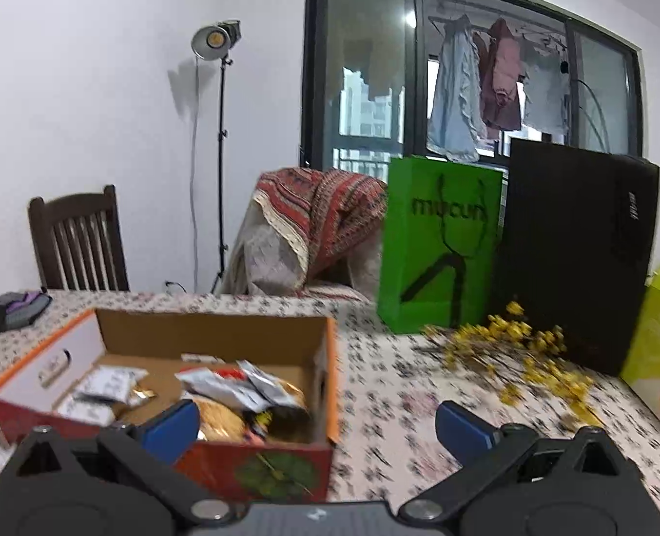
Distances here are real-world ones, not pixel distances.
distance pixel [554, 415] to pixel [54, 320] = 81.1 cm
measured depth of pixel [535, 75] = 231.5 cm
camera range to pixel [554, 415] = 34.5 cm
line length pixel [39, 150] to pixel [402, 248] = 100.4 cm
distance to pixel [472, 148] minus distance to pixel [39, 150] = 158.1 cm
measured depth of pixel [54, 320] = 53.1 cm
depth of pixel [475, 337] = 45.2 cm
